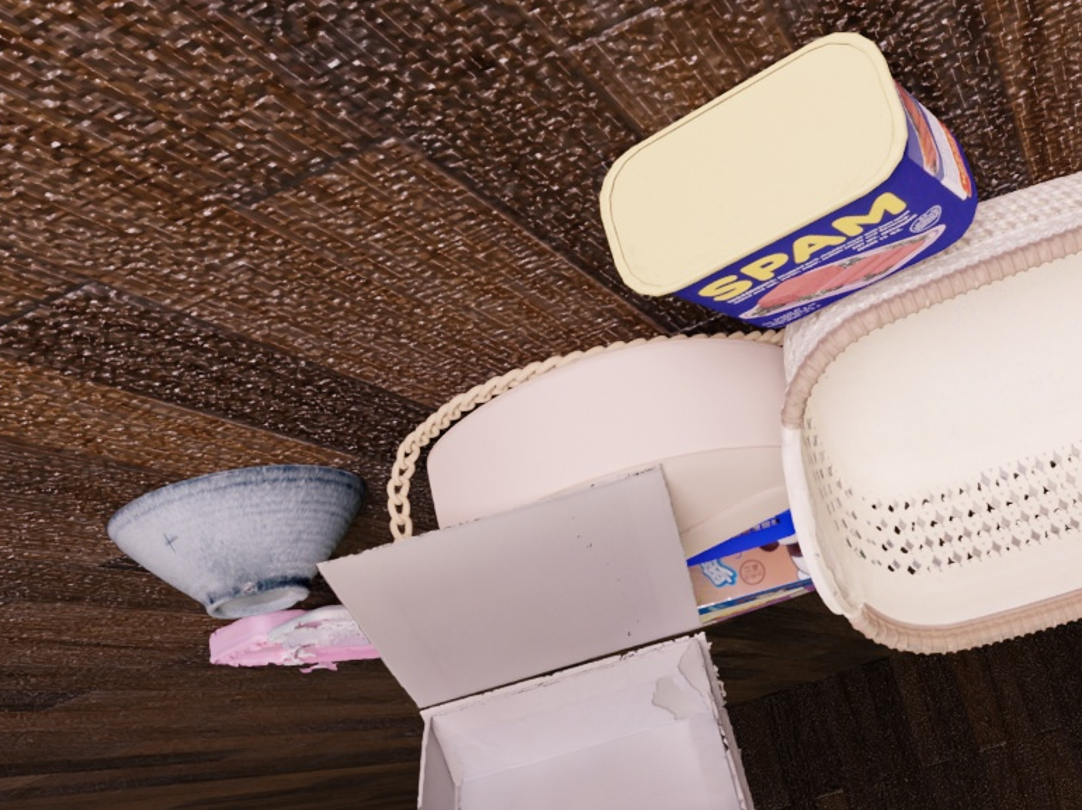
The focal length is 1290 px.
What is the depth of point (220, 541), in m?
0.686
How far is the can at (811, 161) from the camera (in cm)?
48.1
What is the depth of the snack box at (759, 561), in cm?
97.8
